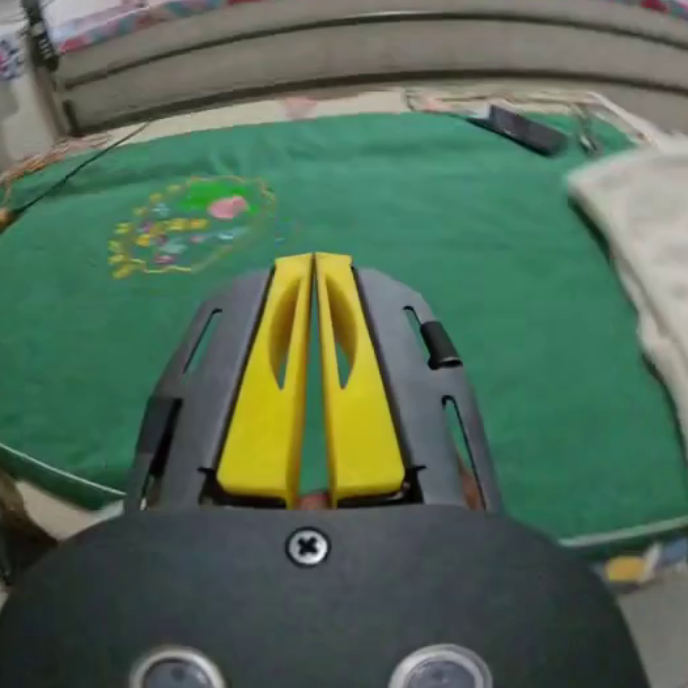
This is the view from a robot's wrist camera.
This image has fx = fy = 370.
The surface at (513, 5) and the surface at (586, 186) sit about 1124 millimeters from each other.
The camera is separated from the surface at (454, 198) by 492 millimeters.
The distance from the camera to the surface at (513, 5) is 887 millimeters.
Along the camera's viewing axis, the surface at (81, 484) is 299 millimeters out.
